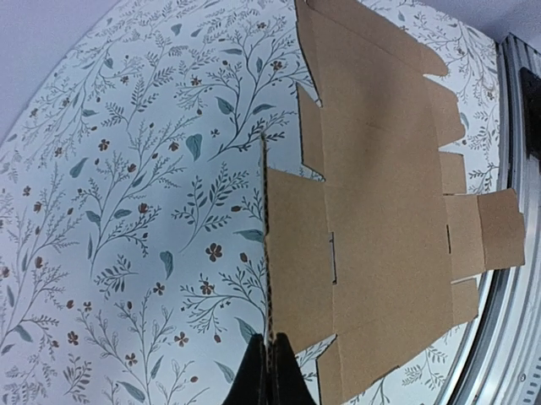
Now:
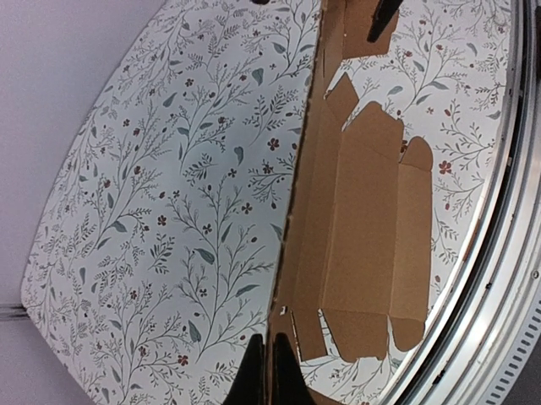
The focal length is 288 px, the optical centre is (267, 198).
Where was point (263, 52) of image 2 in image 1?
[203, 111]
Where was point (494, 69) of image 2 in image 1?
[486, 146]
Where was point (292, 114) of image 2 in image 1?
[241, 208]
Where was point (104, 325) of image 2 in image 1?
out of view
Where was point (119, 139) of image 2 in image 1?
[18, 213]
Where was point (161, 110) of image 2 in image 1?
[67, 182]
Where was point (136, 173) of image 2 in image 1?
[38, 266]
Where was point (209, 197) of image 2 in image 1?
[129, 317]
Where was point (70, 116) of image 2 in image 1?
out of view
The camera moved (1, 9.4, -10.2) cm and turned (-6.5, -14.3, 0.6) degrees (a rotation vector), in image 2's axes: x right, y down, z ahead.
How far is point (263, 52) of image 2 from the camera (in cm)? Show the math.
Same point in image 1: (203, 111)
Lens distortion: too large to triangulate
Depth ≈ 42.4 cm
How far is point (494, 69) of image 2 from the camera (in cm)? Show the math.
Same point in image 1: (486, 146)
Lens distortion: too large to triangulate
Depth ≈ 31.2 cm
